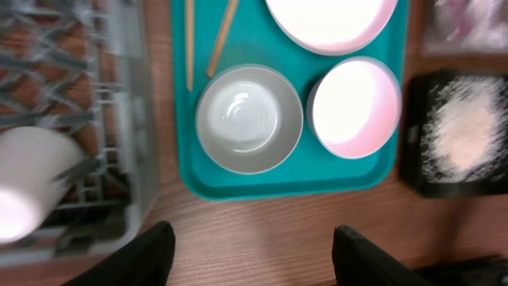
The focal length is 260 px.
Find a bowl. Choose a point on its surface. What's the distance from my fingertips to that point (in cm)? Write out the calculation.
Where the fingertips would meet: pixel (252, 235), depth: about 9.5 cm
Bowl: pixel (249, 114), depth: about 32.6 cm
Forward = object depth - fingertip depth = 32.6 - 9.5 = 23.1 cm
Right of the fingertips: about -0.5 cm
Down from the fingertips: about -7.0 cm
Straight-line distance = sqrt(forward^2 + right^2 + down^2) = sqrt(23.1^2 + (-0.5)^2 + (-7.0)^2) = 24.1 cm
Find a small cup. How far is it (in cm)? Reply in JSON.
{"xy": [40, 153], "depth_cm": 22.5}
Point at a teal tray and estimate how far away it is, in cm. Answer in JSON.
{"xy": [313, 173], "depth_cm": 36.6}
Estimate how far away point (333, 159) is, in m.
0.370
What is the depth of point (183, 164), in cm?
31.2
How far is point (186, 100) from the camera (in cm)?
31.0
